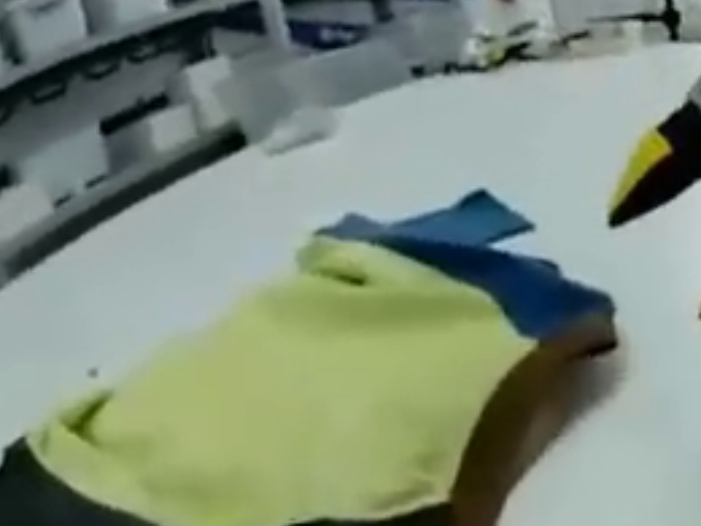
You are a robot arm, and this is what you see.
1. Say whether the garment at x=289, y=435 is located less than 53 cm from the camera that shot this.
Yes.
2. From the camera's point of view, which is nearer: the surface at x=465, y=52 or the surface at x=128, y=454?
surface at x=128, y=454
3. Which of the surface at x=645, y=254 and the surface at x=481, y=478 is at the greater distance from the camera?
surface at x=645, y=254
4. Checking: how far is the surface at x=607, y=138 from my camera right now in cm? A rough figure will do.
58
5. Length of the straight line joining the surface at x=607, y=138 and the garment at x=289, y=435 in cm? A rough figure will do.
50
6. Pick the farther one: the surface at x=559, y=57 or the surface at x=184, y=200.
surface at x=559, y=57
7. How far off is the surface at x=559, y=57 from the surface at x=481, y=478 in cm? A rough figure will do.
151
